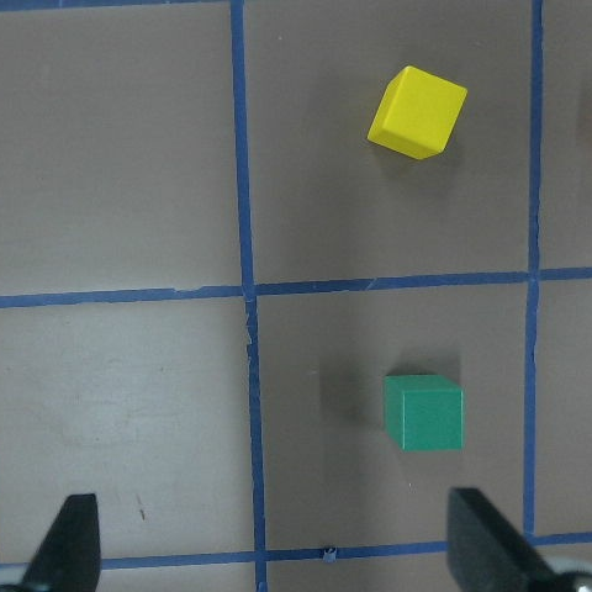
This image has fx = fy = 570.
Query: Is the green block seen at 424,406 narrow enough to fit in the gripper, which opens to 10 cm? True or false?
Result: True
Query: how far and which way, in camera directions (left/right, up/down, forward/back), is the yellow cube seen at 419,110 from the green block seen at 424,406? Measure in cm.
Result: Left by 1.2 cm, up by 22.4 cm, back by 2.4 cm
